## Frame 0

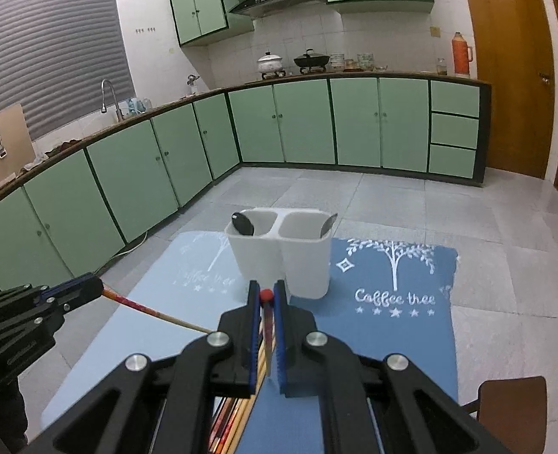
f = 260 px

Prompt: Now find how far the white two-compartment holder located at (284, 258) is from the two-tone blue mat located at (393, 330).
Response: 19.3 centimetres

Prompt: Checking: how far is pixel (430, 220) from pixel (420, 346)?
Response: 126.9 centimetres

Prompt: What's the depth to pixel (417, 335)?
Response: 31.1 centimetres

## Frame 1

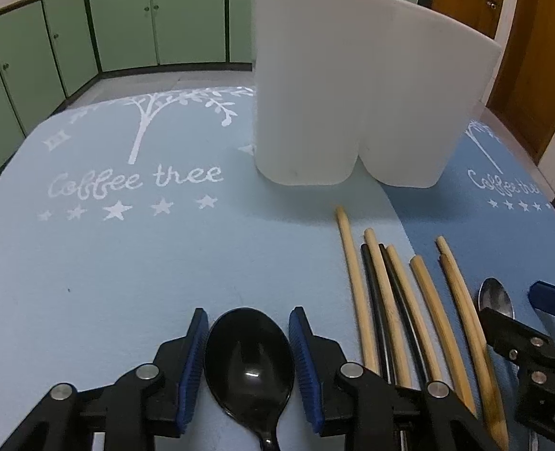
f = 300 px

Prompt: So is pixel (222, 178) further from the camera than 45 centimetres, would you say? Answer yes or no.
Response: no

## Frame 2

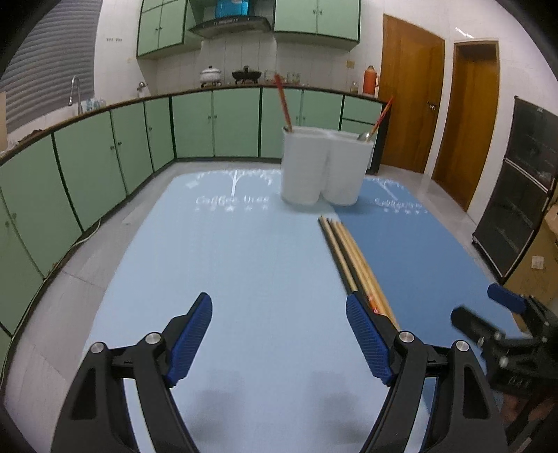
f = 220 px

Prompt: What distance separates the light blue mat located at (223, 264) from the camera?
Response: 24.7 centimetres

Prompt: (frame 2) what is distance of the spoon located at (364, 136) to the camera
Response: 33.3 centimetres

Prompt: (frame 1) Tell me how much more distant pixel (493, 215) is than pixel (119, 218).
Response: 3.7 centimetres

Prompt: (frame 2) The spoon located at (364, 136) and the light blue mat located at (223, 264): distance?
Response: 32.0 centimetres

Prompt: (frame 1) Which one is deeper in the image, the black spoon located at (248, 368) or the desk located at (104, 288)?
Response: the desk

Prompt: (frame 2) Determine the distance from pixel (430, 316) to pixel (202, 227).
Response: 32.8 centimetres

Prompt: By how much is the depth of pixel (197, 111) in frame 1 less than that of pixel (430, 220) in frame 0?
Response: 110.4 centimetres

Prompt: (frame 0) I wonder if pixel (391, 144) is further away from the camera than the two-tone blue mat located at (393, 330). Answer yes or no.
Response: yes

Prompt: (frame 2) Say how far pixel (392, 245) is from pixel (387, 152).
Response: 256.4 centimetres

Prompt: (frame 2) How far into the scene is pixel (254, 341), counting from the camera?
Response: 17.4 centimetres

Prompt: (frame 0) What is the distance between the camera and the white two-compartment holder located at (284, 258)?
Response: 37.2 centimetres

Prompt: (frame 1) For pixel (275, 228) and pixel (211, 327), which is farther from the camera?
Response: pixel (275, 228)

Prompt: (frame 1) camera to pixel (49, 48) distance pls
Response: 102.3 centimetres

